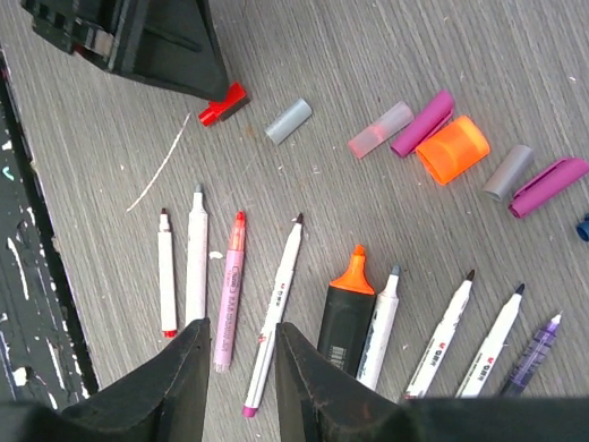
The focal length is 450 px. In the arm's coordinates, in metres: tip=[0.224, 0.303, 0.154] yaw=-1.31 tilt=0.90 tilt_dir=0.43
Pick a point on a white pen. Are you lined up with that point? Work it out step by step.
White pen: pixel (282, 282)
Where the gripper would land if it went straight down: (291, 306)
Error right in the picture ≈ -0.004 m
Error up in the picture ≈ 0.016 m
Picture right, in the arm's axes = (cos(yaw), sin(yaw)) = (cos(-1.31), sin(-1.31)) = (0.258, -0.966)
Picture up, in the arm's axes = (-sin(yaw), cos(yaw)) = (0.966, 0.258)
Move = error right * picture right + error up * picture up = -0.004 * (0.258, -0.966) + 0.016 * (0.966, 0.258) = (0.014, 0.008) m
Goal = tip + move = (0.224, 0.303) + (0.014, 0.008) = (0.238, 0.311) m
Distance to move = sqrt(0.014^2 + 0.008^2) = 0.016 m
Lined up (within 0.02 m)? 0.016 < 0.02, so yes
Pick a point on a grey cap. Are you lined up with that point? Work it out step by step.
Grey cap: pixel (519, 159)
Where the gripper would land if it went straight down: (291, 306)
Error right in the picture ≈ 0.129 m
Error up in the picture ≈ 0.083 m
Picture right, in the arm's axes = (cos(yaw), sin(yaw)) = (cos(-1.31), sin(-1.31)) = (0.258, -0.966)
Picture up, in the arm's axes = (-sin(yaw), cos(yaw)) = (0.966, 0.258)
Move = error right * picture right + error up * picture up = 0.129 * (0.258, -0.966) + 0.083 * (0.966, 0.258) = (0.113, -0.103) m
Goal = tip + move = (0.224, 0.303) + (0.113, -0.103) = (0.337, 0.200) m
Distance to move = sqrt(0.113^2 + (-0.103)^2) = 0.153 m
Lined up (within 0.02 m)? 0.153 >= 0.02, so no
